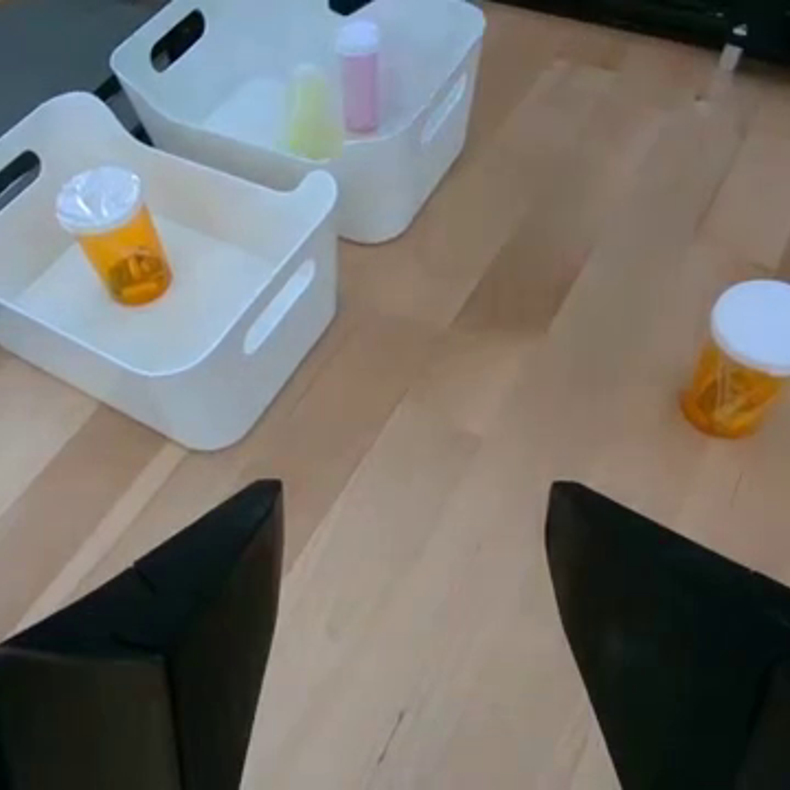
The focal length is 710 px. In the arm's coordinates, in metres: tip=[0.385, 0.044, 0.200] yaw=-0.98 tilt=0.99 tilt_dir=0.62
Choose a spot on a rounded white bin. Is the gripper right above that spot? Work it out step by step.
Rounded white bin: pixel (238, 325)
Going straight down, the gripper lands at: (402, 767)
Offset right in the picture ≈ -0.065 m
Offset up in the picture ≈ 0.158 m
Picture right, in the arm's axes = (cos(yaw), sin(yaw)) = (cos(-0.98), sin(-0.98)) = (0.557, -0.830)
Picture up, in the arm's axes = (-sin(yaw), cos(yaw)) = (0.830, 0.557)
Move = offset right × picture right + offset up × picture up = -0.065 × (0.557, -0.830) + 0.158 × (0.830, 0.557) = (0.095, 0.142) m
Goal = tip + move = (0.385, 0.044) + (0.095, 0.142) = (0.480, 0.186) m
Distance to move = √(0.095² + 0.142²) = 0.171 m
Lined up (within 0.02 m)? 0.171 ≥ 0.02, so no
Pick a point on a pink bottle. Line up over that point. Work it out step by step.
Pink bottle: pixel (358, 36)
Going straight down, the gripper lands at: (402, 767)
Offset right in the picture ≈ -0.012 m
Offset up in the picture ≈ 0.392 m
Picture right, in the arm's axes = (cos(yaw), sin(yaw)) = (cos(-0.98), sin(-0.98)) = (0.557, -0.830)
Picture up, in the arm's axes = (-sin(yaw), cos(yaw)) = (0.830, 0.557)
Move = offset right × picture right + offset up × picture up = -0.012 × (0.557, -0.830) + 0.392 × (0.830, 0.557) = (0.319, 0.228) m
Goal = tip + move = (0.385, 0.044) + (0.319, 0.228) = (0.704, 0.272) m
Distance to move = √(0.319² + 0.228²) = 0.392 m
Lined up to begin with (within 0.02 m)? 0.392 ≥ 0.02, so no
